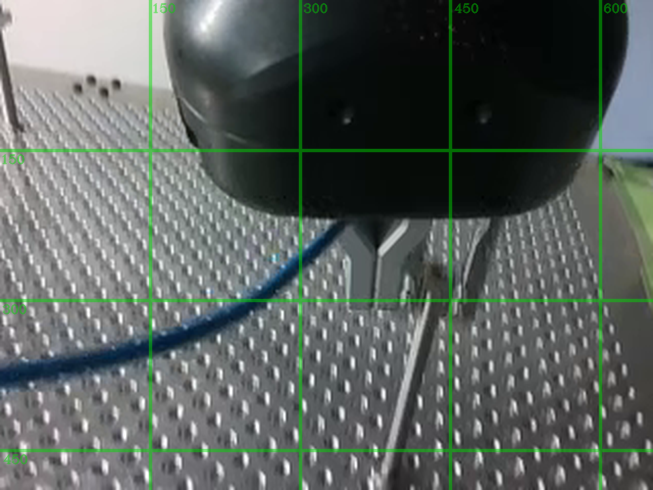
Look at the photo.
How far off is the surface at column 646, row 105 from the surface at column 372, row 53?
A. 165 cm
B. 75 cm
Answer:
B
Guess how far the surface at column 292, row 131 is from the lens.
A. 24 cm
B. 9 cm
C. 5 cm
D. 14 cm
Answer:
B
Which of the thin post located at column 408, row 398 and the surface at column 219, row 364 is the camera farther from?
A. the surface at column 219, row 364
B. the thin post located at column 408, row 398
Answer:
A
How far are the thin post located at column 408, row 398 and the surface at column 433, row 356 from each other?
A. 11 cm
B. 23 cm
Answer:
A
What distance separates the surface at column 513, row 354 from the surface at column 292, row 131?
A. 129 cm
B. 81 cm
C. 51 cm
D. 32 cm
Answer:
D
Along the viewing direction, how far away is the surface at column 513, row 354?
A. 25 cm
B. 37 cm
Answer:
B
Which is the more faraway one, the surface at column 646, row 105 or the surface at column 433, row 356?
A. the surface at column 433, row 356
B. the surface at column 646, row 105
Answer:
B
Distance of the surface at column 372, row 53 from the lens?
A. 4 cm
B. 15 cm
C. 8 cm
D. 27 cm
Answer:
C
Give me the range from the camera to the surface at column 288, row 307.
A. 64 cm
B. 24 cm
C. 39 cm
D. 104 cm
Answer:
C
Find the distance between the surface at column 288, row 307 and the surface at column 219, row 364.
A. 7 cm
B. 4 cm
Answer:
A
